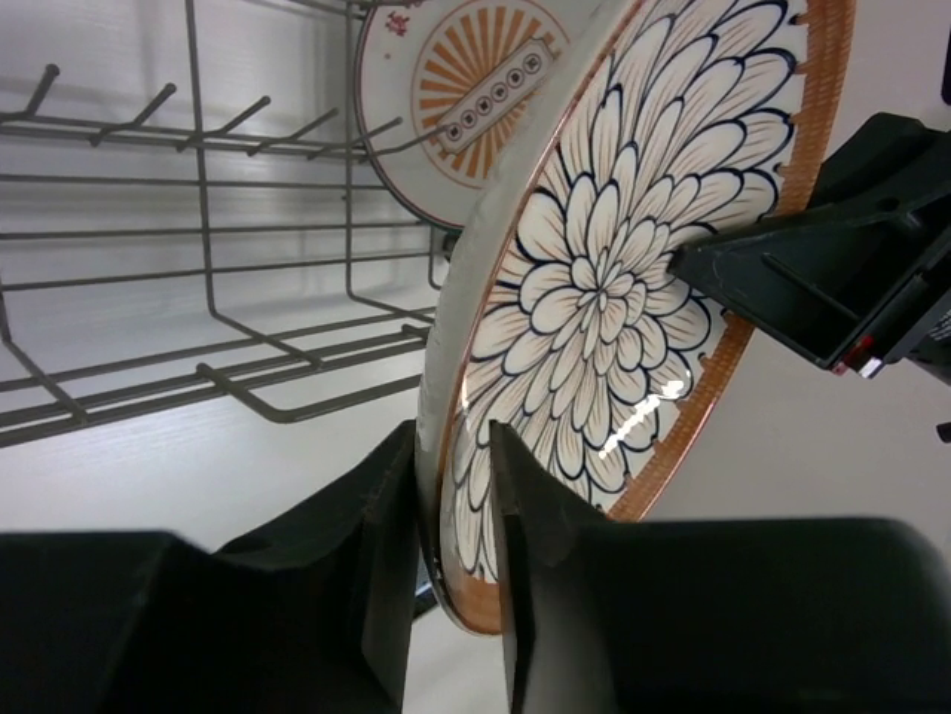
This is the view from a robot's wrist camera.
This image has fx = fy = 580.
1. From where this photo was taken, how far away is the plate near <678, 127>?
0.180 m.
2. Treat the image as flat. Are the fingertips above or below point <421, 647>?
Above.
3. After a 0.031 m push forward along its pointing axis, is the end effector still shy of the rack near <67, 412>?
Yep.
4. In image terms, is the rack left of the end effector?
Yep.
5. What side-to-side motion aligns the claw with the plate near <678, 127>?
Right 0.069 m.
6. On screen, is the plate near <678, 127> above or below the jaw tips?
Above.
